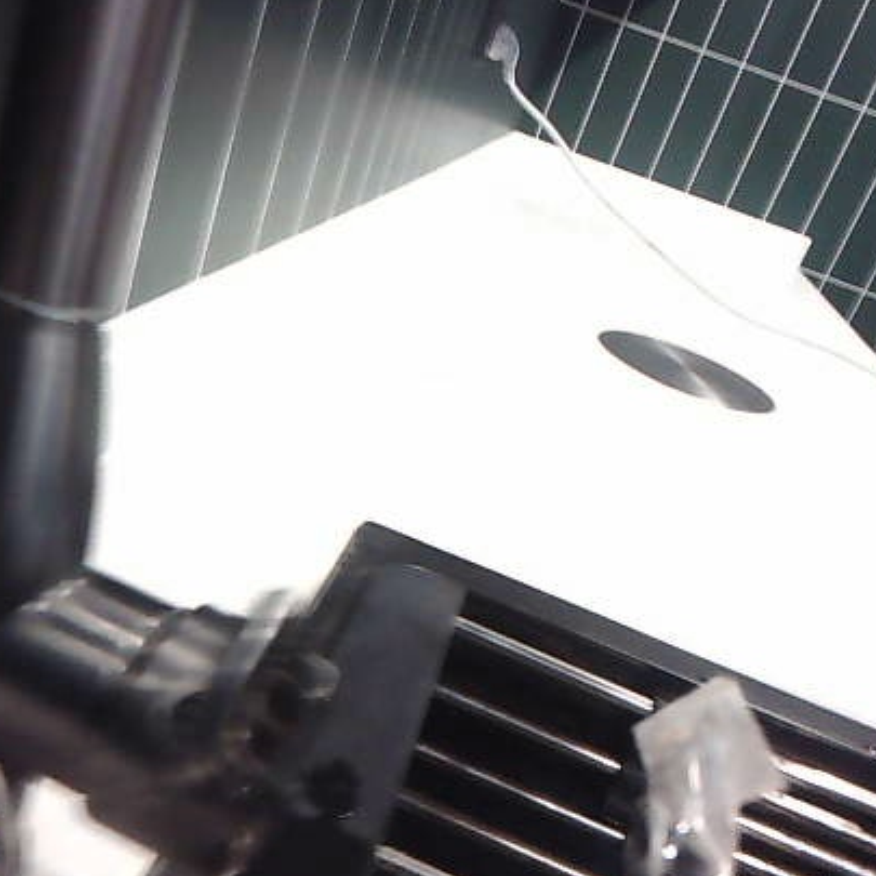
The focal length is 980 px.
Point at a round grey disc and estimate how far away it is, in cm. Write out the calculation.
Position in the image: (684, 370)
Edges: (599, 335), (772, 408)
Apparent size = sqrt((772 - 599)^2 + (408 - 335)^2) = 188 px
Actual size ≈ 16.4 cm
Depth = focal length * actual size / apparent size = 980 * 16.4 / 188 = 85.5 cm
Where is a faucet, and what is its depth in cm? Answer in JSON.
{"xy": [48, 353], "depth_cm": 16.3}
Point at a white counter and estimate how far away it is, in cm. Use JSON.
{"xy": [559, 444], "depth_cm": 61.1}
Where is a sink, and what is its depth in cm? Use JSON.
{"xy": [604, 788], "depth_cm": 40.4}
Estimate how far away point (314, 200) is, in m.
0.631
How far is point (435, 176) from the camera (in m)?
1.227
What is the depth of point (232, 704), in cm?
16.9
